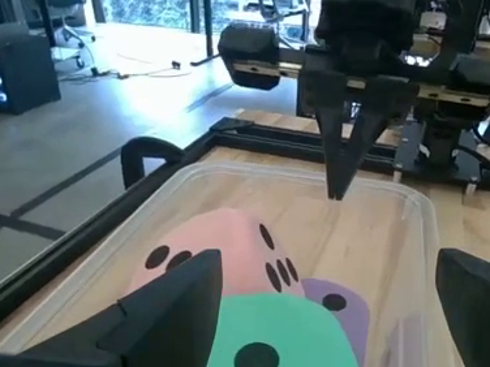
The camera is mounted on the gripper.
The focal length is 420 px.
Q1. Please tell me how far I should go up or down in the gripper's frame to center on the pink die. I need it in cm. A rough figure will do.
A1. Down 5 cm

Q2. Relative to where the hand is now, is the pink die left or right?
A2. Left

